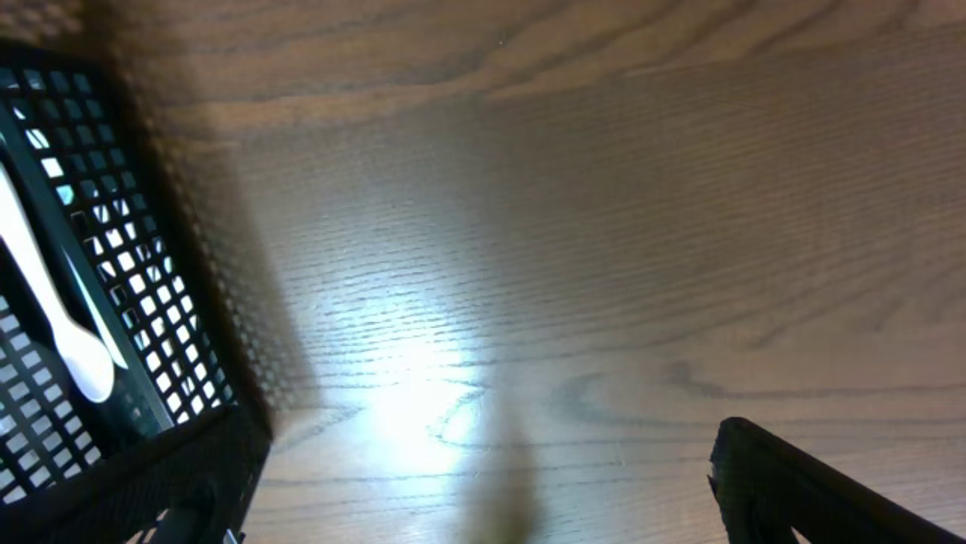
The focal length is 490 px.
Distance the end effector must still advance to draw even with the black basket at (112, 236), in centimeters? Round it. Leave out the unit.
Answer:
14
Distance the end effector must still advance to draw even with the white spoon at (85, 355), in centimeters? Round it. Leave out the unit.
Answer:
18
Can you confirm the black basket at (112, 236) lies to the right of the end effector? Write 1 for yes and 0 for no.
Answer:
0
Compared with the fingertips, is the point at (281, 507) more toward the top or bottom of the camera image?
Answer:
bottom
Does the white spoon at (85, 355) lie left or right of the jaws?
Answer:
left
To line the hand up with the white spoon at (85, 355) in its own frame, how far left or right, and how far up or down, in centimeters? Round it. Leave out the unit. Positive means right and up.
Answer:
[-25, -10]
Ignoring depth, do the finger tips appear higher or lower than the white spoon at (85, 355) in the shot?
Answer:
lower
